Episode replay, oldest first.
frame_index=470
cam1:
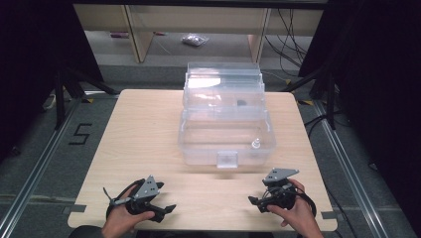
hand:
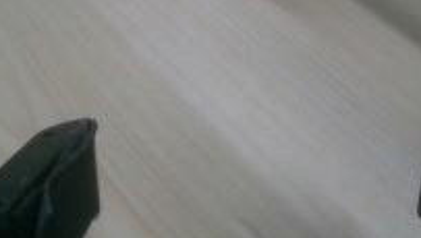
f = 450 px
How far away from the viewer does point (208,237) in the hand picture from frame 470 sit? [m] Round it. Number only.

0.14

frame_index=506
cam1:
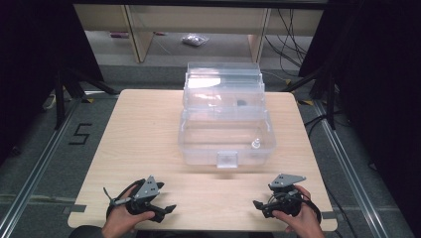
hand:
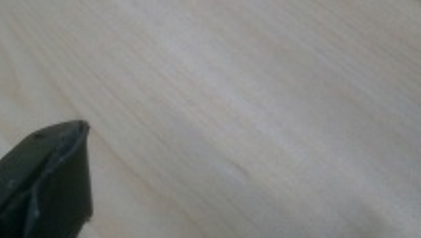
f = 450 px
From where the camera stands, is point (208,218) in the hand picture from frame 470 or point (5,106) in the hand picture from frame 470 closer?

point (208,218) in the hand picture from frame 470

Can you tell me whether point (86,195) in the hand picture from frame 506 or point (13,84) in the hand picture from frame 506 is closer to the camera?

point (86,195) in the hand picture from frame 506

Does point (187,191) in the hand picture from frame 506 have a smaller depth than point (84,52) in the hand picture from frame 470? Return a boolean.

true

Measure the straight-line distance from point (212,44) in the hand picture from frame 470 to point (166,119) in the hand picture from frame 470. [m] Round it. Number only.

0.03

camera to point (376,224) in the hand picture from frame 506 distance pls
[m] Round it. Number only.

0.12

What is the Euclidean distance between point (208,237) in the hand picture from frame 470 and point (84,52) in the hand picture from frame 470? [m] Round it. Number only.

0.08

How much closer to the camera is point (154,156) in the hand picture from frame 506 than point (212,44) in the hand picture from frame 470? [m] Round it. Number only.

0.02

